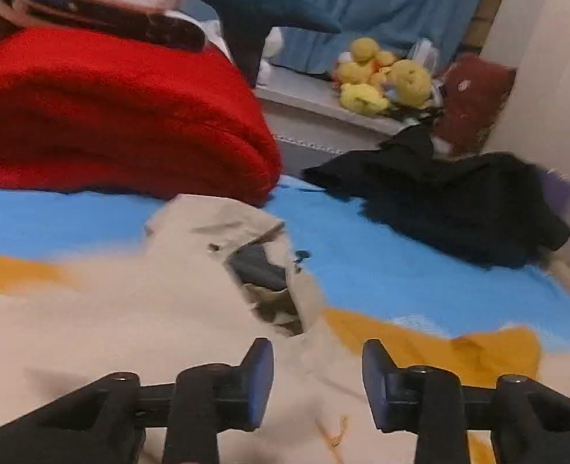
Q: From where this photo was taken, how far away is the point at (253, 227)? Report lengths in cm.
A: 69.8
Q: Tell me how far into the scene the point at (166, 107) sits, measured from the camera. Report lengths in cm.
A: 62.2
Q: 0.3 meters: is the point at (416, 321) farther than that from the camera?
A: yes
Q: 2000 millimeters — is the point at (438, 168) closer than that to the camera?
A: yes
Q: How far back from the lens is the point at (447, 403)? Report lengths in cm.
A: 8.3
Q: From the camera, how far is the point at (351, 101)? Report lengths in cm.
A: 132.3
